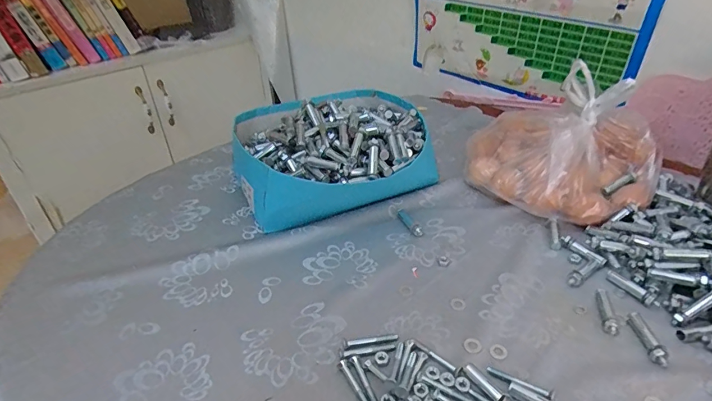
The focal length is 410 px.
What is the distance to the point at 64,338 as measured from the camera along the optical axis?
42.7 cm

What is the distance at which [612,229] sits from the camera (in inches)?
20.26

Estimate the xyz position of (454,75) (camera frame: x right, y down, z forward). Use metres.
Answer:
(0.220, -0.279, 0.927)

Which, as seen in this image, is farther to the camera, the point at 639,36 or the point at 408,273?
the point at 639,36

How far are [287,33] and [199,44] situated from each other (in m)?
0.267

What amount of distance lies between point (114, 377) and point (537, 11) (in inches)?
32.17

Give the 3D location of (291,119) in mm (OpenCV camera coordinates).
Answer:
(-90, -112, 578)

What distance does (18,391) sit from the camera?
1.256 ft

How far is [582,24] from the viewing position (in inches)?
27.32

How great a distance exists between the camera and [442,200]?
23.80 inches

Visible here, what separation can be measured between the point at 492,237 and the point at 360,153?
20.2cm

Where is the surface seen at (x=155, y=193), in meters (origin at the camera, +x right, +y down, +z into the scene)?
(-0.310, -0.011, 0.640)

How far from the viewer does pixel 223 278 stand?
492 millimetres

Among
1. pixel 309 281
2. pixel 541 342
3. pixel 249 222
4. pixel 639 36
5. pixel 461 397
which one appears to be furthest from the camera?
pixel 639 36

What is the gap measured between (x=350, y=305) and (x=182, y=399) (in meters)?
0.181

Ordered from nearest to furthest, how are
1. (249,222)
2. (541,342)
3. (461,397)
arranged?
(461,397)
(541,342)
(249,222)

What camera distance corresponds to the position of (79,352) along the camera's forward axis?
412mm

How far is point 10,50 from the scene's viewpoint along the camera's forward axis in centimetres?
93.6

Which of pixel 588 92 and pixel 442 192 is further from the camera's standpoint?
pixel 442 192

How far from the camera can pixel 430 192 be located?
618mm

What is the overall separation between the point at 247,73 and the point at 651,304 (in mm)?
1275

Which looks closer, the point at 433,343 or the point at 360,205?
the point at 433,343

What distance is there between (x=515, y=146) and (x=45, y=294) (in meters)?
0.628
